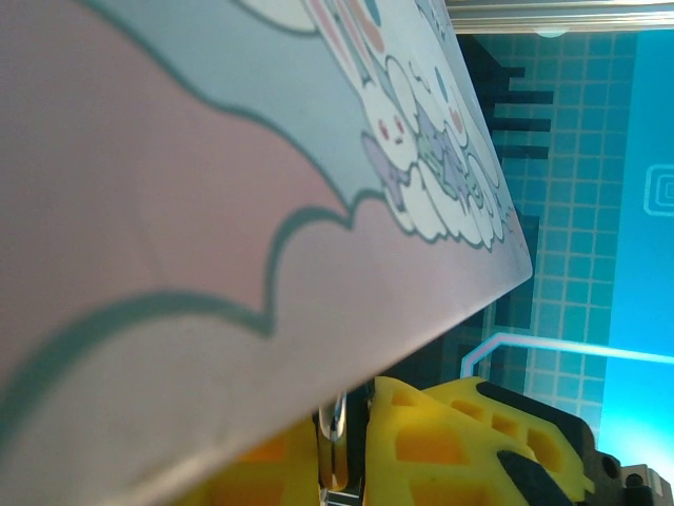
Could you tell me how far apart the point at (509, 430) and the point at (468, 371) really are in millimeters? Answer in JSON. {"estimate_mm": 562}
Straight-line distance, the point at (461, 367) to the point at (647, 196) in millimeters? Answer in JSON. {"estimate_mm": 373}
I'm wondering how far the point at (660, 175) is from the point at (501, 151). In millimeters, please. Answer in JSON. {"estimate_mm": 225}
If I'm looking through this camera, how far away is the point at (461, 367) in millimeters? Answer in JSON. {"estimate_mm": 649}
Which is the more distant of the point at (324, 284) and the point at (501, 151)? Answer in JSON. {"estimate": "point at (501, 151)"}
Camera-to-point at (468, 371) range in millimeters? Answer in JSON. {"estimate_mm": 647}
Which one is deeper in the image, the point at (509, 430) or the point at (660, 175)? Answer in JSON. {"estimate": "point at (660, 175)"}
